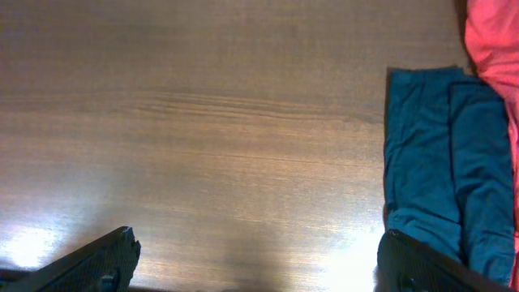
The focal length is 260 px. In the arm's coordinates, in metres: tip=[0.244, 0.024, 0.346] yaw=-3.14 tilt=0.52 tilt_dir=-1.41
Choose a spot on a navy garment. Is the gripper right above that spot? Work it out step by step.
Navy garment: pixel (449, 182)
Going straight down, the gripper lands at: (277, 183)
Offset right in the picture ≈ 0.269 m
Offset up in the picture ≈ 0.005 m
Picture right, in the arm's axes = (cos(yaw), sin(yaw)) = (cos(-3.14), sin(-3.14)) = (-1.000, -0.002)
Picture up, in the arm's axes = (-sin(yaw), cos(yaw)) = (0.002, -1.000)
Move = offset right · picture right + offset up · picture up = 0.269 · (-1.000, -0.002) + 0.005 · (0.002, -1.000) = (-0.269, -0.006) m
New position = tip + move = (0.244, 0.024) + (-0.269, -0.006) = (-0.025, 0.018) m
Length of the move = √((-0.269)² + (-0.006)²) = 0.269 m
Lined up (within 0.02 m)? 0.269 ≥ 0.02, so no
